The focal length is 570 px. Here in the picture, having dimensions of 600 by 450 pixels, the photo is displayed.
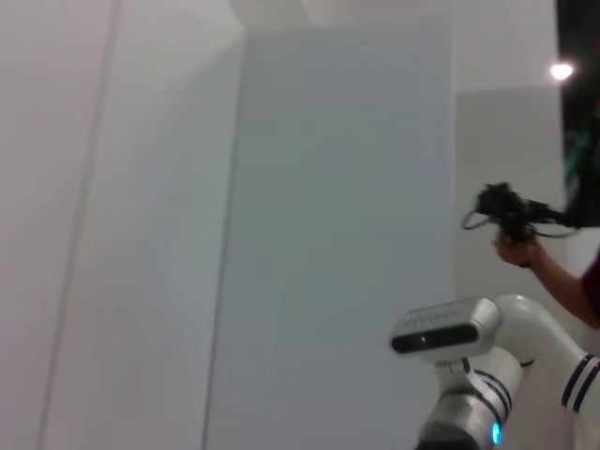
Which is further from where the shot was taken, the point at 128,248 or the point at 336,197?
the point at 336,197

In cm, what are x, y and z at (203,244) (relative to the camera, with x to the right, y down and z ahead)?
(-15.0, 2.7, 94.8)

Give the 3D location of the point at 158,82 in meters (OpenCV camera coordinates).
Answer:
(-0.191, -0.205, 0.811)

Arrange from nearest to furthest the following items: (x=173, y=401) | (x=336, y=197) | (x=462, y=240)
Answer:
(x=173, y=401), (x=336, y=197), (x=462, y=240)

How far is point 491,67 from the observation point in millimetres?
2068

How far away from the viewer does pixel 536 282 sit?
74.85 inches

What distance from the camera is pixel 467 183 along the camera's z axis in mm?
2001

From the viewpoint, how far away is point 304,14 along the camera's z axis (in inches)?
65.93

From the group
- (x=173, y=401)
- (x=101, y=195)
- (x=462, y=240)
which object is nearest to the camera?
(x=101, y=195)

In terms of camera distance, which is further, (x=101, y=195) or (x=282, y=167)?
(x=282, y=167)

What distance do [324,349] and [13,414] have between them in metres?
0.497

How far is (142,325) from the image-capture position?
770mm

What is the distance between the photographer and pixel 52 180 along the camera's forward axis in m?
0.603

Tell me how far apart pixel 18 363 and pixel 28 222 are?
137 mm

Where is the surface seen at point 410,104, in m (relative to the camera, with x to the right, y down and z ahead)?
(0.204, -0.217, 1.007)

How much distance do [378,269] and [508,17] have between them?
1.562 metres

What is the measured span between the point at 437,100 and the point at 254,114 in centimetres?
32.9

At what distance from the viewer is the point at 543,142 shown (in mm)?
1975

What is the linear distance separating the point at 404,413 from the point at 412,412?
1.3 cm

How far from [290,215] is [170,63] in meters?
0.321

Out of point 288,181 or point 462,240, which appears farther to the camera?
point 462,240

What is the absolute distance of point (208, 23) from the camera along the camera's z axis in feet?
3.184

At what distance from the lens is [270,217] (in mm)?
1005
